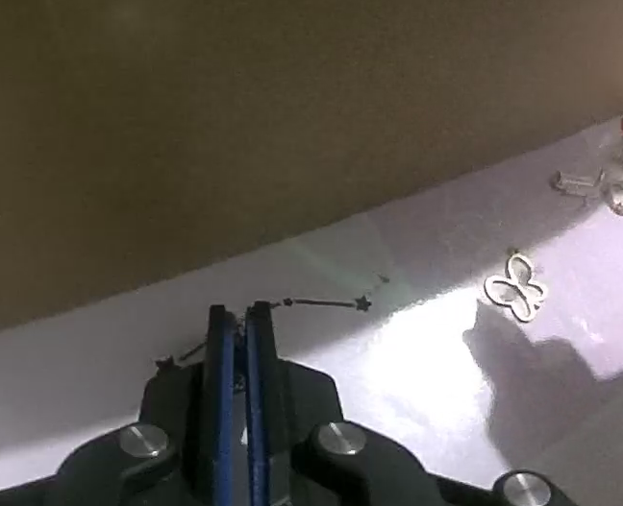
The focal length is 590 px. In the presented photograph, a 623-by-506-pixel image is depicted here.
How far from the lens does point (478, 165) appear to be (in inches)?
6.62

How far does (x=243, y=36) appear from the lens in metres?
0.078

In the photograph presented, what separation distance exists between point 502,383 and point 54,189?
0.361 ft

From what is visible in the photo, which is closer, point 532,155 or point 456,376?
point 456,376

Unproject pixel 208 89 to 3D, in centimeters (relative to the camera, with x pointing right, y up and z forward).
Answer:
(-1.5, 2.4, 8.5)

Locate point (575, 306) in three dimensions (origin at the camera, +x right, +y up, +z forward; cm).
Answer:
(7.4, -1.6, 15.4)

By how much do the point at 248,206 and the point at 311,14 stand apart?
0.050 metres

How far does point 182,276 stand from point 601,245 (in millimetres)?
125

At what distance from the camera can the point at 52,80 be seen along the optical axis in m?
0.069

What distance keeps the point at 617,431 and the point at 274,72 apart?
126 mm

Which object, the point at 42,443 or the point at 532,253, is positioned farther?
the point at 532,253

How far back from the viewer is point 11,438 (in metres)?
0.107

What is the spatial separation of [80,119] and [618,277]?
0.509 ft

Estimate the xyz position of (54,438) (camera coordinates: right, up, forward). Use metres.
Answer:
(-0.051, -0.040, 0.110)

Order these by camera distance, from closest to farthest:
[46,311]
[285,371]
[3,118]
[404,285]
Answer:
[3,118] → [285,371] → [46,311] → [404,285]

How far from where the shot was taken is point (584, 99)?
0.166 metres

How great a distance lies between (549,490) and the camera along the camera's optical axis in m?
0.071

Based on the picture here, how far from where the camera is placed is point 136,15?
0.218 ft

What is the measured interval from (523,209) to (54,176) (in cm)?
13.3

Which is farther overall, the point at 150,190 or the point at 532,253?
the point at 532,253

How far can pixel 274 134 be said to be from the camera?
103 millimetres

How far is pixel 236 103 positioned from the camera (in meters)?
0.091

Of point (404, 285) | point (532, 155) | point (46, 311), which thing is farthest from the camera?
point (532, 155)
